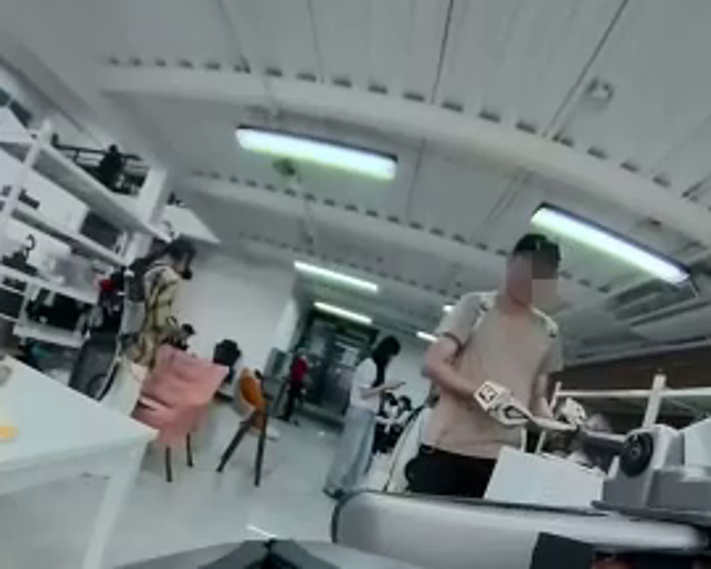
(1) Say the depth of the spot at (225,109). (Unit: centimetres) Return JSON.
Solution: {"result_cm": 318.8}
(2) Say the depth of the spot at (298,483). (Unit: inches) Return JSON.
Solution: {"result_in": 135.5}
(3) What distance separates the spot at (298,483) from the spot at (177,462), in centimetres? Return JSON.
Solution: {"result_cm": 125.9}
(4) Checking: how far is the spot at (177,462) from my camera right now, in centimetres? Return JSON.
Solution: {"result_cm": 267.0}
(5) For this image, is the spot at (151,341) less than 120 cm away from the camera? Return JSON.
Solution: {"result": false}
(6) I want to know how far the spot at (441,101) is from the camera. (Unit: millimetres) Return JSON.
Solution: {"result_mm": 2521}
